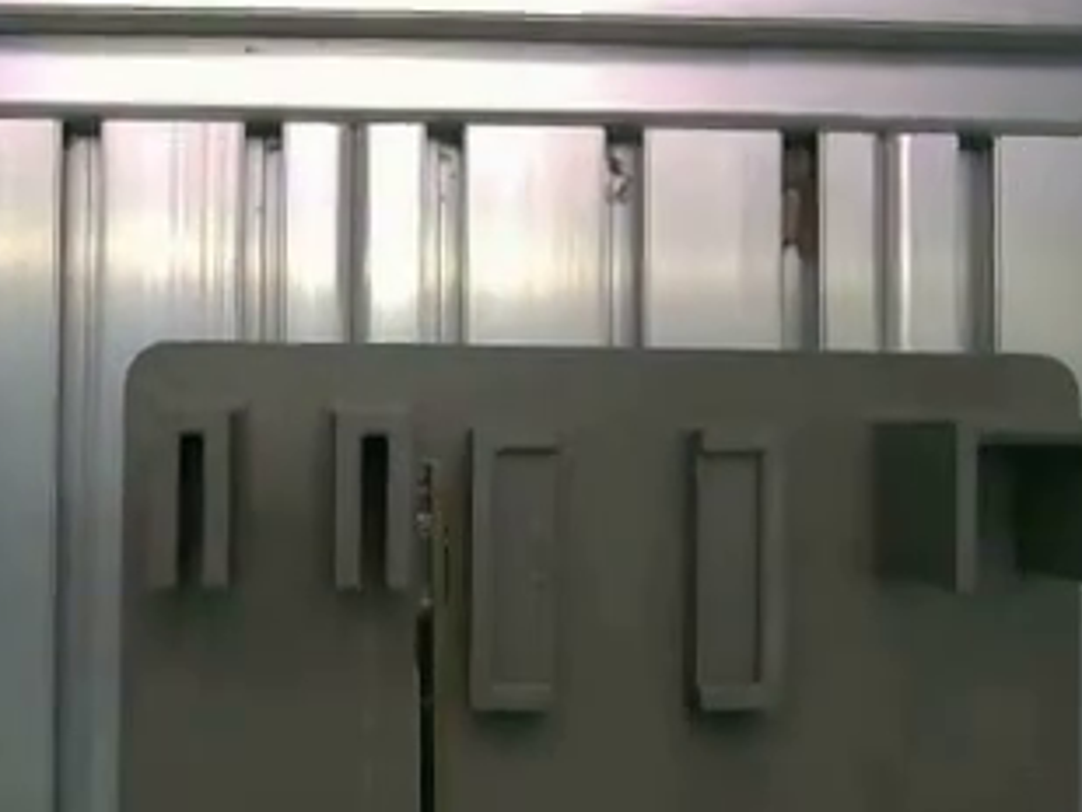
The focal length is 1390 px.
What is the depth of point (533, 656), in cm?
28.6
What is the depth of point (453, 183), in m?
0.31
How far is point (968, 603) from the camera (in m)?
0.30
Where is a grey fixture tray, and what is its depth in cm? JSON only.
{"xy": [765, 614], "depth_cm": 28.7}
